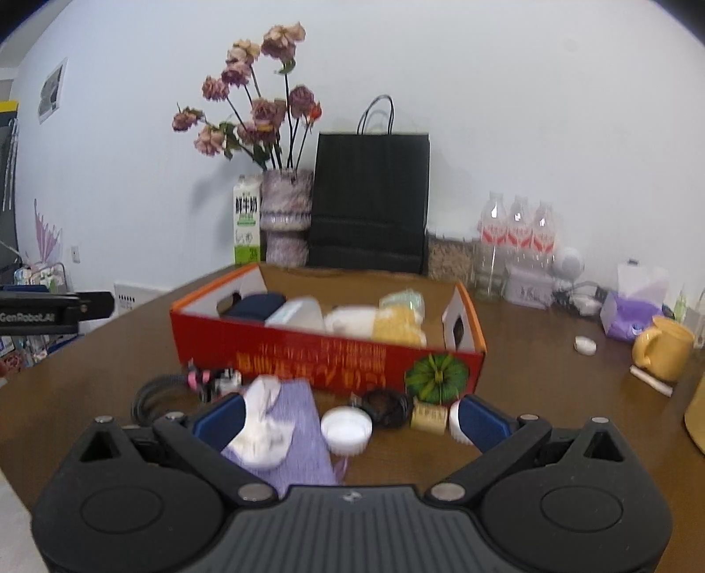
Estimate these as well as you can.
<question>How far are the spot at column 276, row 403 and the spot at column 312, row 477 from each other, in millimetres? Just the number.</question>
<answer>88</answer>
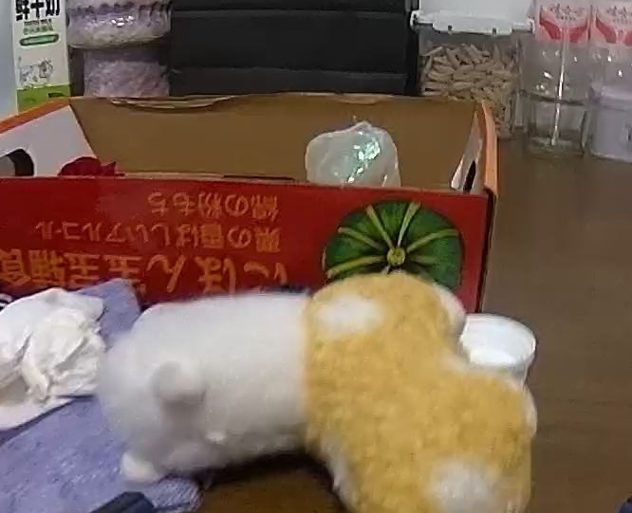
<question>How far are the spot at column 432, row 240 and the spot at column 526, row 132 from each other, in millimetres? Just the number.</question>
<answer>424</answer>
